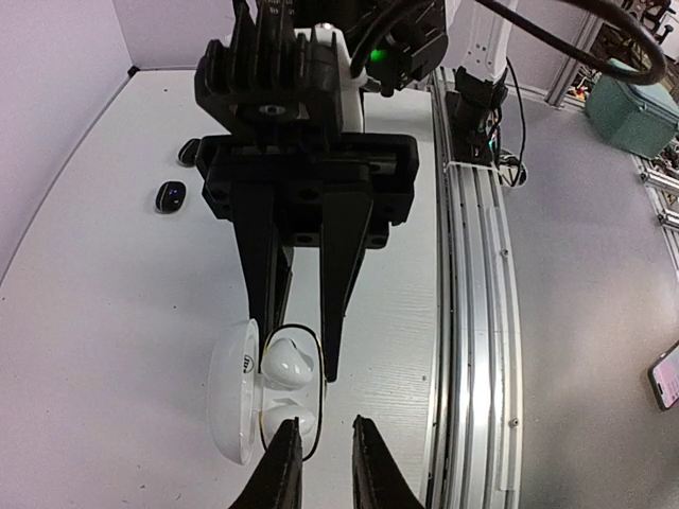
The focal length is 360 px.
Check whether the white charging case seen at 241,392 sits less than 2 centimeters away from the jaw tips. no
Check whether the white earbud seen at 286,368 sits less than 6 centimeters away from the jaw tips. yes
